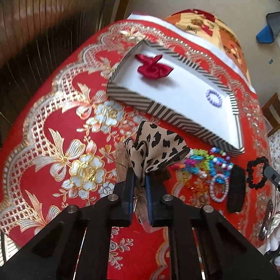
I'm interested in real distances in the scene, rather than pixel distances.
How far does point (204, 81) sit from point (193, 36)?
0.241 meters

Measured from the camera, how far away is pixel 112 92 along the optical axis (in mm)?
211

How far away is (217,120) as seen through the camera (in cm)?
30.3

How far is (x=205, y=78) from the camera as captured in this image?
346 mm

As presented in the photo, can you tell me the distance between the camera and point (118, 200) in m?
0.077

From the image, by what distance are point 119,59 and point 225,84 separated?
41.6 centimetres

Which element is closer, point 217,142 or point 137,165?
point 137,165

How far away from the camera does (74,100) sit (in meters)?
0.205

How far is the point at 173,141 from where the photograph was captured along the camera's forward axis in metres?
0.098

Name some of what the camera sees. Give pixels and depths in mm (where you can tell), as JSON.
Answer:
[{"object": "striped tray", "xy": [162, 110], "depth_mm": 215}, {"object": "red satin bow", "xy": [153, 68], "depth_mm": 262}, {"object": "purple bead bracelet", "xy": [213, 98]}, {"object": "red embroidered tablecloth", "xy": [39, 137], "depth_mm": 165}, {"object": "leopard-print bow", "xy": [155, 146], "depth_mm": 100}]

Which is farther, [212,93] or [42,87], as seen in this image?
[212,93]

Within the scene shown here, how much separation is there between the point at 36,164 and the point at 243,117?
596 mm

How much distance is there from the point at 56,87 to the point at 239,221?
515mm

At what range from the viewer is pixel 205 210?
0.214 ft

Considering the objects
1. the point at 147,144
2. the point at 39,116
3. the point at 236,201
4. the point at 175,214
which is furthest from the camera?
the point at 236,201

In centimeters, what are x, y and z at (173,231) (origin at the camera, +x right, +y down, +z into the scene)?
(1.7, 4.5, 5.3)

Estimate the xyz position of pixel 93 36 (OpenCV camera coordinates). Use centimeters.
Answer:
(-13.9, -31.2, 29.3)

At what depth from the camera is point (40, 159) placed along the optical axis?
0.155 meters
